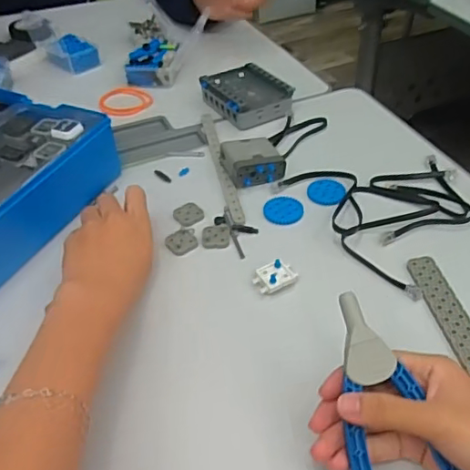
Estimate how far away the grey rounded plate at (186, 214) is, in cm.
53.3
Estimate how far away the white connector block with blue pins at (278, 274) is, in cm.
46.8
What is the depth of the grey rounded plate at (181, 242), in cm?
50.4
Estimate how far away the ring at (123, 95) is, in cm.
69.9
